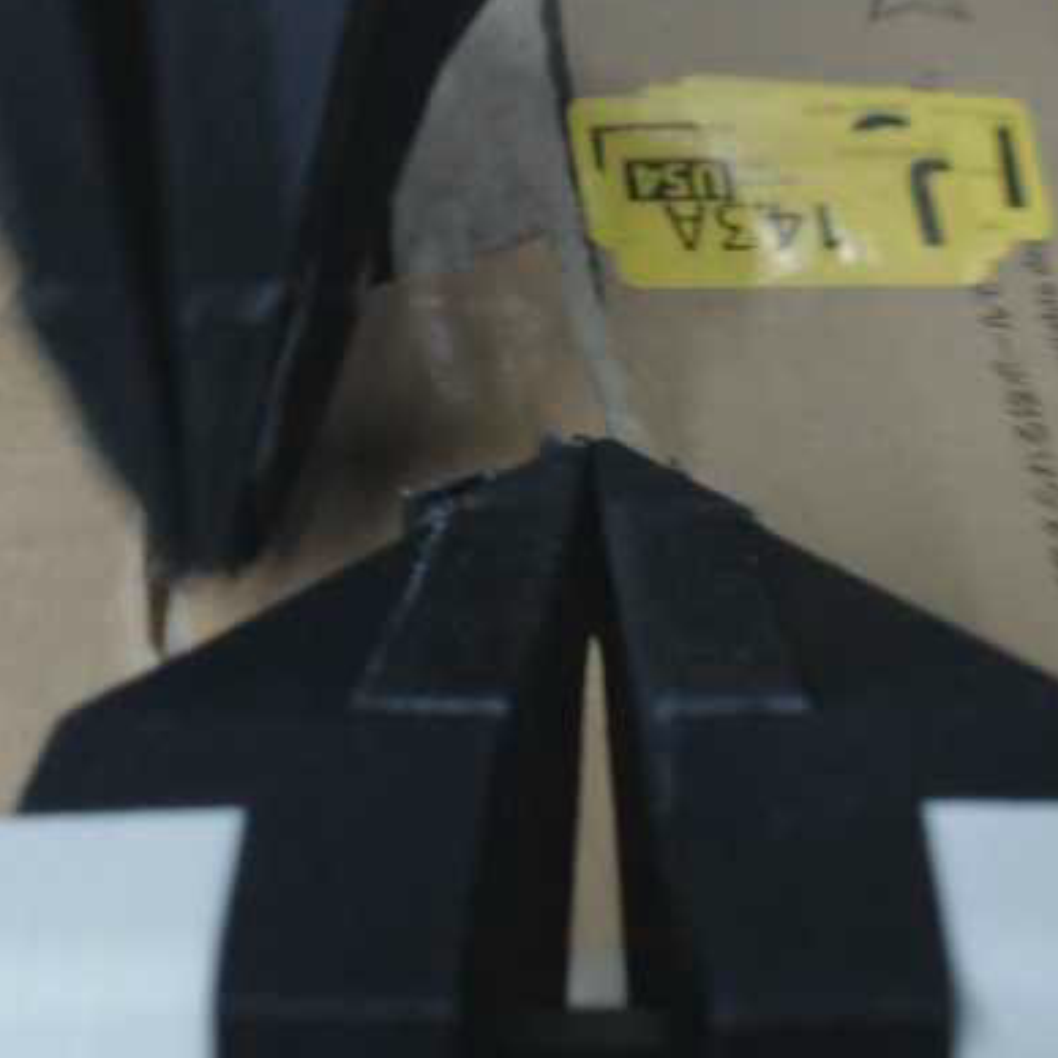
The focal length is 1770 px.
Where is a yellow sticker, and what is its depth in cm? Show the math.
Location: (723, 184)
Opposite edges: (579, 182), (1043, 182)
Span in the image = 1043 − 579 = 464 px
Actual span ≈ 6.0 cm
Distance from the camera = focal length × actual span ÷ span in the image = 1770 × 6.0 ÷ 464 = 22.9 cm
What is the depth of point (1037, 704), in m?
0.098
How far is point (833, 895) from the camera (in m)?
0.081
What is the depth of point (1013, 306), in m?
0.217
